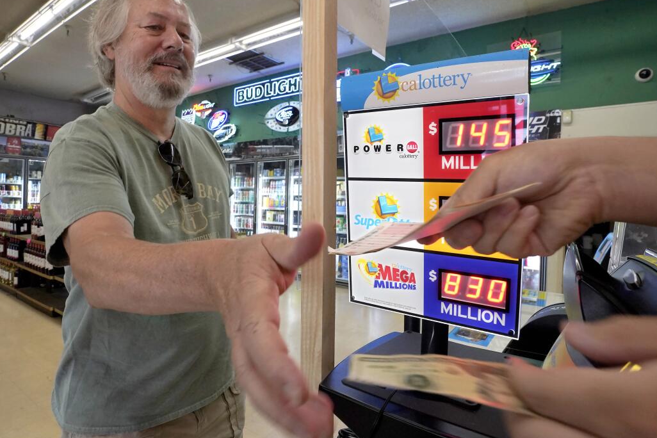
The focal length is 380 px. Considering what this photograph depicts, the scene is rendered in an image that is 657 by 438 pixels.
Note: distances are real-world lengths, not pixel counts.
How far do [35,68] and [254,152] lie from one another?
4721 millimetres

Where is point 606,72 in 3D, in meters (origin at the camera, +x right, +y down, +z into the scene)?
(3.42, -1.80, 4.45)

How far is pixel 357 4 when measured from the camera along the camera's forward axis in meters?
1.03

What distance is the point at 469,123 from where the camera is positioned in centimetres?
97

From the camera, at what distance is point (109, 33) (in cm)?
129

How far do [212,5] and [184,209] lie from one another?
16.5ft

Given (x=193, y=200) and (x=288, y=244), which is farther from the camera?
(x=193, y=200)

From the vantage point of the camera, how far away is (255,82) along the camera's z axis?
7778 mm

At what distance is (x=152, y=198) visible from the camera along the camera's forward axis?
3.59 feet

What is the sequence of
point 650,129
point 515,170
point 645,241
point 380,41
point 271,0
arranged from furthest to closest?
point 271,0
point 650,129
point 645,241
point 380,41
point 515,170

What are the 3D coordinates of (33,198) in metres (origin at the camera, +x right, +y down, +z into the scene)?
(-7.43, -0.54, 9.83)

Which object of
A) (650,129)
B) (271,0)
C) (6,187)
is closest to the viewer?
(650,129)

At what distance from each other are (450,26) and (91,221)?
5.62 metres

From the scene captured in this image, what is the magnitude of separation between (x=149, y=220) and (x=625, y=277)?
1231 millimetres

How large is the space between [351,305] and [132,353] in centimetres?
462

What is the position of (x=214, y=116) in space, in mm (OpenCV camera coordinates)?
(-2639, -2390, 8840)

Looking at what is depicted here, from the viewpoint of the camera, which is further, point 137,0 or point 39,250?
point 39,250

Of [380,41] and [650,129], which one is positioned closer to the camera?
[380,41]

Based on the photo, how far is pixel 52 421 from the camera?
118 inches

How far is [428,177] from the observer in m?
1.04

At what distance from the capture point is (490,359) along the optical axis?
3.39ft

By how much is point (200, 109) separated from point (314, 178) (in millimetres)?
9104

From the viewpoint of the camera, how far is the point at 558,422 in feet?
0.95
